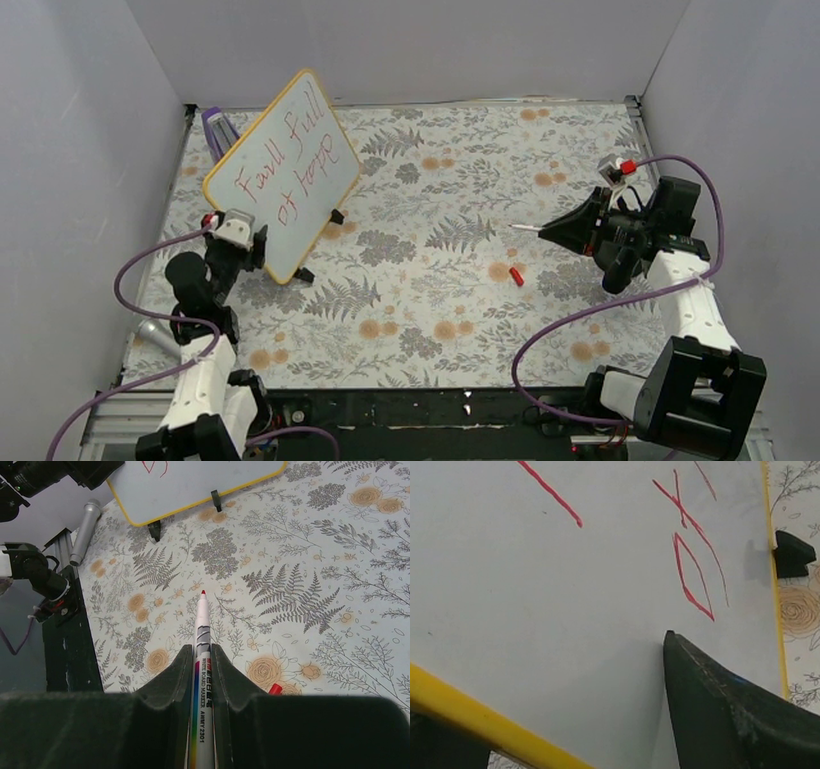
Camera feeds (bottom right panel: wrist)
Could you work out how far sideways the hand has to go to line up with the board at <460, 573> in inches? Reply in plain English. Looks like 1.0 inches to the left.
So how far away from us is the board at <460, 573> in this picture in inches? Reply in plain English. It's about 3.6 inches away.
